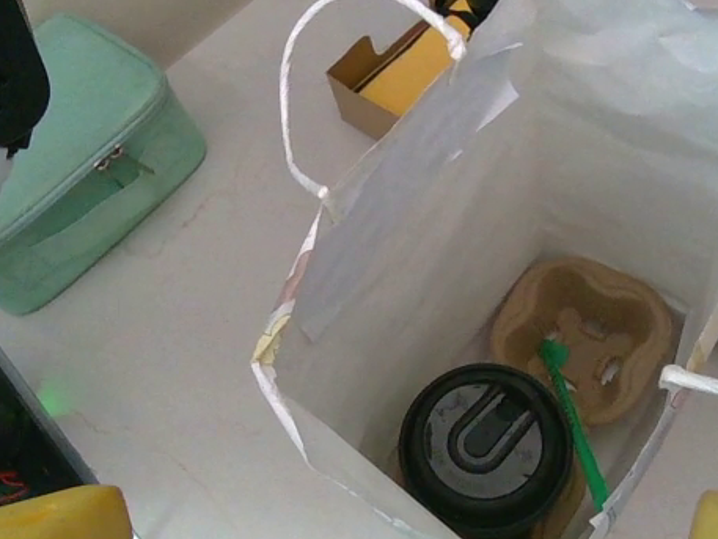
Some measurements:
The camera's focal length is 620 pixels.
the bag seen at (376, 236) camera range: 254 mm
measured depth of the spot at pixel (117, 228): 585 mm
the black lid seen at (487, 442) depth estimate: 300 mm
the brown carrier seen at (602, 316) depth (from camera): 422 mm
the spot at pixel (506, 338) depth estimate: 416 mm
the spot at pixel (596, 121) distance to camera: 306 mm
